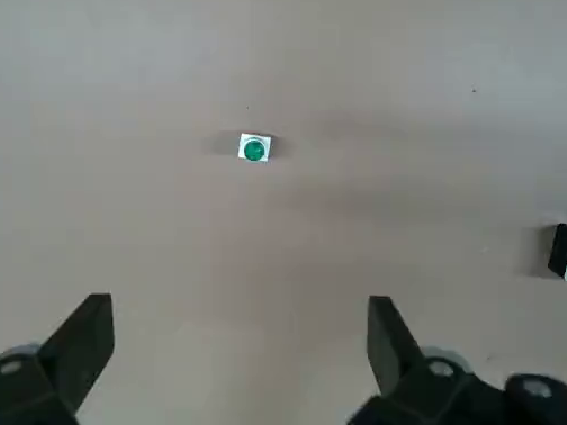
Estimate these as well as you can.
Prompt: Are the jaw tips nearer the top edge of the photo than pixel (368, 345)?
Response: yes

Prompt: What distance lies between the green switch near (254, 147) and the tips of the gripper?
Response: roughly 36.4 cm

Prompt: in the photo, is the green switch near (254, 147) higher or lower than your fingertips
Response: higher

